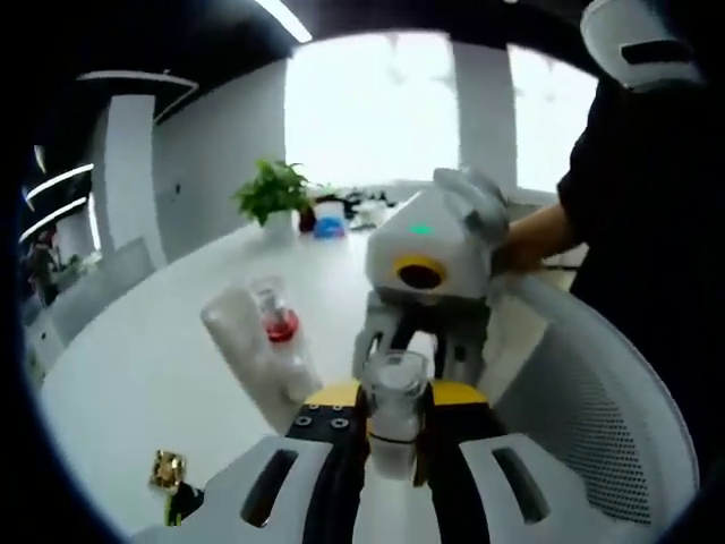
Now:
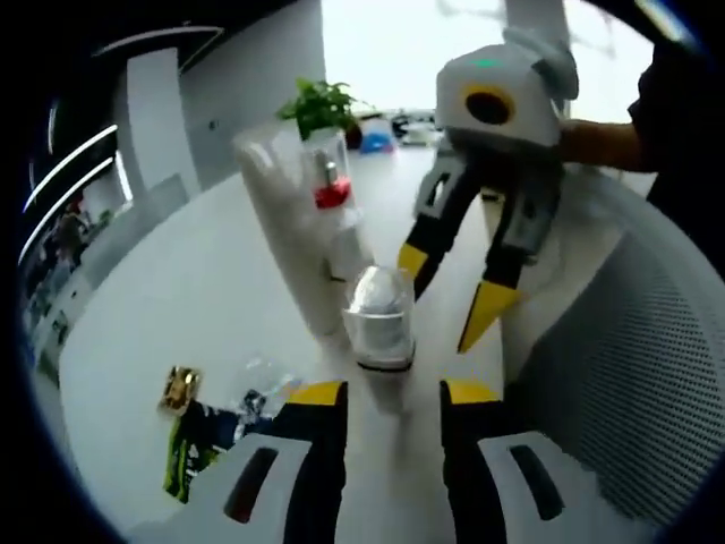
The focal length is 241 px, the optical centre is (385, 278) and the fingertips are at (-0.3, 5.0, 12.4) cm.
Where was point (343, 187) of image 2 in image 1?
[293, 322]
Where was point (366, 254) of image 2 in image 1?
[315, 378]
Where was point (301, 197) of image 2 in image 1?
[258, 339]
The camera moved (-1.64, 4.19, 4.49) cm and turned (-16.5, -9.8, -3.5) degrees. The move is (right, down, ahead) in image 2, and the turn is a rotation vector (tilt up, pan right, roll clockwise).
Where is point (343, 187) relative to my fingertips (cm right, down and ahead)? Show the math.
Match in image 1: (293, 322)
Lens distortion: too large to triangulate
Estimated depth ≈ 17.0 cm
Right of the camera ≈ -3.2 cm
Down from the camera ≈ -6.9 cm
From the fingertips = (right, down, depth) - fingertips = (-3.2, -6.9, 17.0) - (-0.3, 5.0, 12.4) = (-2.9, -11.9, 4.6) cm
Would closing now pinch that exact spot? no
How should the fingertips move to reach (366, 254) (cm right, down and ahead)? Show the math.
Match in image 1: (315, 378)
Lens distortion: too large to triangulate
Estimated depth ≈ 15.5 cm
Right of the camera = (x - centre x) · depth / focal length = (366 - 385) · 15.5 / 241 = -1.2 cm
Down from the camera = (y - centre y) · depth / focal length = (254 - 278) · 15.5 / 241 = -1.5 cm
From the fingertips = (right, down, depth) - fingertips = (-1.2, -1.5, 15.5) - (-0.3, 5.0, 12.4) = (-0.9, -6.5, 3.1) cm
Would closing now pinch that exact spot? no
